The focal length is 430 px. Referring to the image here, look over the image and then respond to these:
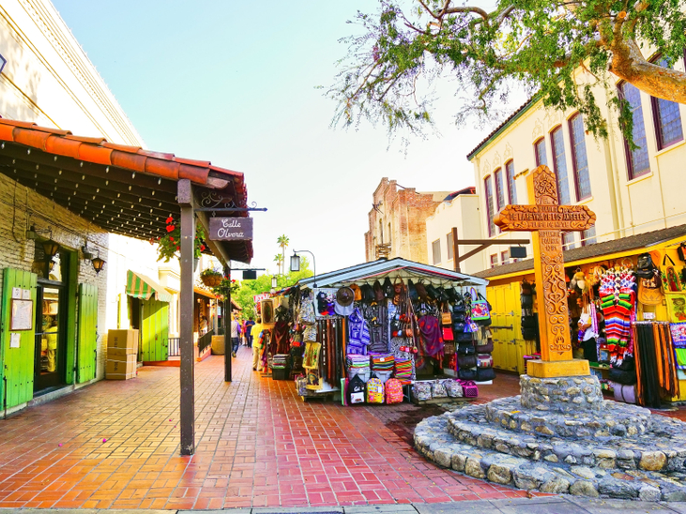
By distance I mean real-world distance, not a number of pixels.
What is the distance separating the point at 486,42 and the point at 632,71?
246 cm

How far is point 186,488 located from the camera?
3939mm

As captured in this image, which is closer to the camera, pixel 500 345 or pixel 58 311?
pixel 58 311

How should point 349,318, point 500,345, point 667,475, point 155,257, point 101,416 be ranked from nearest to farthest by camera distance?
point 667,475, point 101,416, point 349,318, point 500,345, point 155,257

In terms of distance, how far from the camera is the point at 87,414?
6.92 metres

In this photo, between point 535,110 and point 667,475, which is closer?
point 667,475

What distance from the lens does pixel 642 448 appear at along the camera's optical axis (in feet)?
14.5

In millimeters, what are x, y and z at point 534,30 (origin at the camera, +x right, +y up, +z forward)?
(3103, 3700, 7353)

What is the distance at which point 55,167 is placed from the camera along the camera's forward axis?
5.80 m

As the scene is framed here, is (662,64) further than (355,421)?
Yes

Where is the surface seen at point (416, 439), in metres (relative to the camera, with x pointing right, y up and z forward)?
(0.88, -2.24, 5.33)

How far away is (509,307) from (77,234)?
10961 millimetres

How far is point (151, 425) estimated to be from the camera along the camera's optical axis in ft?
20.5

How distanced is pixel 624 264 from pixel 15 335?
1079 centimetres

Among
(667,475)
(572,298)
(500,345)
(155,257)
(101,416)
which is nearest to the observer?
(667,475)

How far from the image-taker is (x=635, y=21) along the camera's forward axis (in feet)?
22.1

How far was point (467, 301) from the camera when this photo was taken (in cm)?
873

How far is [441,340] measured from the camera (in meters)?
8.64

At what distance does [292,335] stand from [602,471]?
8.05 m

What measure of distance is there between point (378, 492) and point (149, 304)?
12034mm

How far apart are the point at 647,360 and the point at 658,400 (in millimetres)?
669

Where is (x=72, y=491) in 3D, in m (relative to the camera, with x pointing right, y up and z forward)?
(-2.50, -2.16, 3.80)

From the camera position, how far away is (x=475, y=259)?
20545 mm
